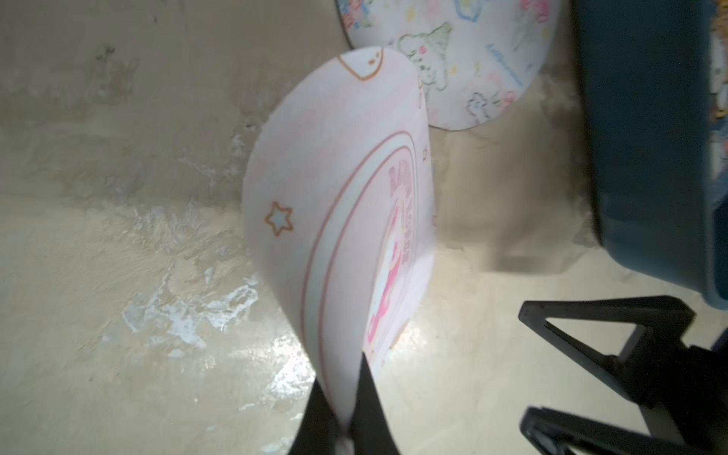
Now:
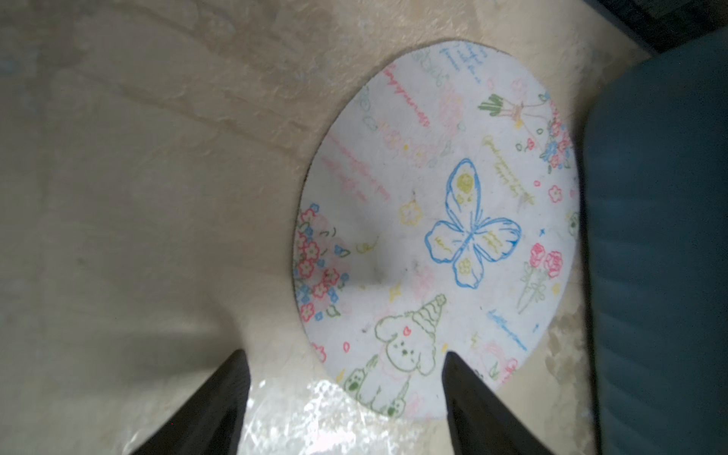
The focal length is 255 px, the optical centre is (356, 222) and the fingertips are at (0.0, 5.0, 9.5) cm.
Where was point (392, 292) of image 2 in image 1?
[408, 14]
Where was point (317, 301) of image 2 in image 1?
[354, 12]
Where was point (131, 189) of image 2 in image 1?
out of view
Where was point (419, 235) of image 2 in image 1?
out of view
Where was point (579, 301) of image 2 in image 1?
[568, 53]
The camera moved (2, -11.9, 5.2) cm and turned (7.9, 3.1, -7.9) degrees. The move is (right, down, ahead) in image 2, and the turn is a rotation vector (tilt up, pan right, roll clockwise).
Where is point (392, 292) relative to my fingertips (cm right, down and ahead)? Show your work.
In image 1: (408, 14)
Lens distortion: small, but non-square pixels can throw off triangulation
Estimated depth ≈ 11.5 cm
Right of the camera ≈ 1.6 cm
Down from the camera ≈ 3.0 cm
From the fingertips = (right, down, depth) - fingertips = (1.6, 3.0, 11.5) - (0.0, 5.0, 9.5) = (1.6, -2.0, 2.0) cm
Between the fingers? no
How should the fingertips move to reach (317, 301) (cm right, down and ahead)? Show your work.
In image 1: (354, 12)
Lens distortion: small, but non-square pixels can throw off triangulation
Estimated depth ≈ 10.4 cm
Right of the camera ≈ -1.6 cm
Down from the camera ≈ 3.0 cm
From the fingertips = (right, down, depth) - fingertips = (-1.6, 3.0, 10.4) - (0.0, 5.0, 9.5) = (-1.6, -2.0, 0.9) cm
Between the fingers? no
